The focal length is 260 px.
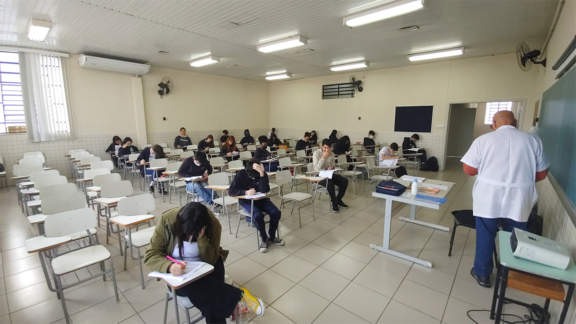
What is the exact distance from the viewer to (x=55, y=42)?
5.78m

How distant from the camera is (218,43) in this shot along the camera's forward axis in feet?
19.4

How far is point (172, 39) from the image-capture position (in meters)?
5.57

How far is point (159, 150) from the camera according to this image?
5875 mm

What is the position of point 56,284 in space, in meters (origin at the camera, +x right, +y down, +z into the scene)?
(-1.93, 1.02, 2.14)

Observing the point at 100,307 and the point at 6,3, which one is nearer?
the point at 100,307

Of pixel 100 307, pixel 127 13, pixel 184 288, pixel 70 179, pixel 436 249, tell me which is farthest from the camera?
pixel 70 179

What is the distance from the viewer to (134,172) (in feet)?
23.7

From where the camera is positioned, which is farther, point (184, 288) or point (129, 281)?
point (129, 281)

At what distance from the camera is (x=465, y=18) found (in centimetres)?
441

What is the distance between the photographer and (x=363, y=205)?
5.04 m

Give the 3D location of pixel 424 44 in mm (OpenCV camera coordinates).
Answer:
(3166, -2736, 5977)

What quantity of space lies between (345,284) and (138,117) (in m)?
8.13

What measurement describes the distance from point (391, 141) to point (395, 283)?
23.8ft

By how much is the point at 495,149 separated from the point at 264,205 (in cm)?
263

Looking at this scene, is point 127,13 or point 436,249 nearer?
point 436,249

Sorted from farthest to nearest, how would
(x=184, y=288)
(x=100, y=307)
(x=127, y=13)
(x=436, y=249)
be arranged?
(x=127, y=13) → (x=436, y=249) → (x=100, y=307) → (x=184, y=288)

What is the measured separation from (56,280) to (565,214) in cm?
419

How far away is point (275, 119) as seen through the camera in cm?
1270

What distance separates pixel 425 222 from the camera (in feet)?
13.3

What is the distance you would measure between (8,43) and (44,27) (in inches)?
92.9

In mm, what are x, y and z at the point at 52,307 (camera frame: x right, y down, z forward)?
(-2112, 1309, 2305)

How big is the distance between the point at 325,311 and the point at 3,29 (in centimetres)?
728
